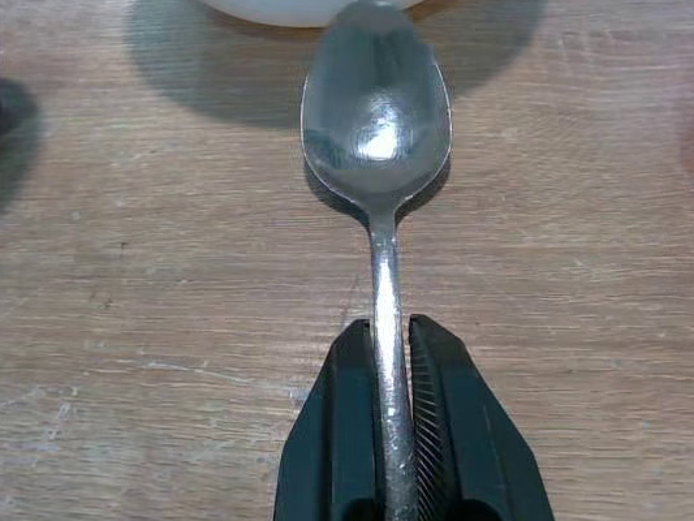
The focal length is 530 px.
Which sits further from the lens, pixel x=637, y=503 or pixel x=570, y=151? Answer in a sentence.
Between pixel x=570, y=151 and pixel x=637, y=503, the object deeper in the scene is pixel x=570, y=151.

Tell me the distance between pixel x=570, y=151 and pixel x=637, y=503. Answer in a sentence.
Pixel x=570, y=151 and pixel x=637, y=503 are 8.3 centimetres apart.

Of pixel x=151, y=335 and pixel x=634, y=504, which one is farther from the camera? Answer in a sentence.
Of pixel x=634, y=504 and pixel x=151, y=335, the one with the larger depth is pixel x=151, y=335.

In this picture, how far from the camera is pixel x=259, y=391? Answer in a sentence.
The estimated depth of pixel x=259, y=391 from the camera is 11.0 centimetres.

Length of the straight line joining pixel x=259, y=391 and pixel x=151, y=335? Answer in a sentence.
distance from pixel x=259, y=391 to pixel x=151, y=335 is roughly 2.9 centimetres

